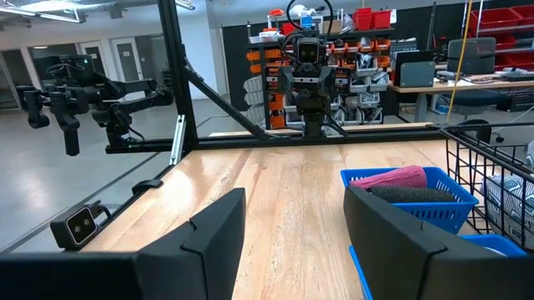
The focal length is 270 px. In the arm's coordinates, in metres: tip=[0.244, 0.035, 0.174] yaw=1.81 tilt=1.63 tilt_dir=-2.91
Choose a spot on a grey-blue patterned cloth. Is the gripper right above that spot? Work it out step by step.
Grey-blue patterned cloth: pixel (512, 191)
Going straight down, the gripper lands: below the image
Offset right in the image ≈ 0.238 m
Offset up in the image ≈ 0.156 m
Image right, in the arm's axes = (cos(yaw), sin(yaw)) = (cos(1.81), sin(1.81)) = (-0.237, 0.972)
Image up, in the arm's axes = (-sin(yaw), cos(yaw)) = (-0.972, -0.237)
Move = offset right × image right + offset up × image up = 0.238 × (-0.237, 0.972) + 0.156 × (-0.972, -0.237) = (-0.208, 0.194) m
New position = tip + move = (0.244, 0.035) + (-0.208, 0.194) = (0.036, 0.229) m
Length of the move = √((-0.208)² + 0.194²) = 0.284 m
Lined up (within 0.02 m)? 0.284 ≥ 0.02, so no
